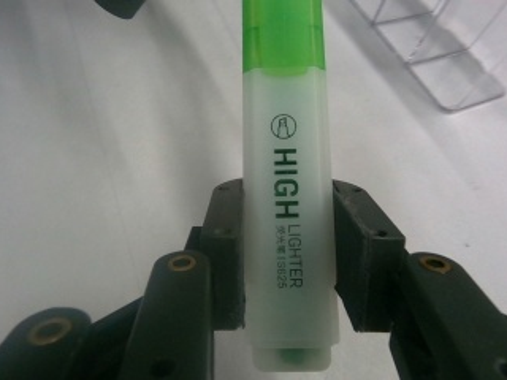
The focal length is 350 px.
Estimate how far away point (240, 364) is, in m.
0.127
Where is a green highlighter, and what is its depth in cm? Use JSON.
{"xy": [287, 224], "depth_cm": 7.9}
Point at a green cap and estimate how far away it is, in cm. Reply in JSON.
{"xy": [282, 35], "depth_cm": 8.1}
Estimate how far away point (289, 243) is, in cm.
7.9
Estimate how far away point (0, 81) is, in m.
0.181
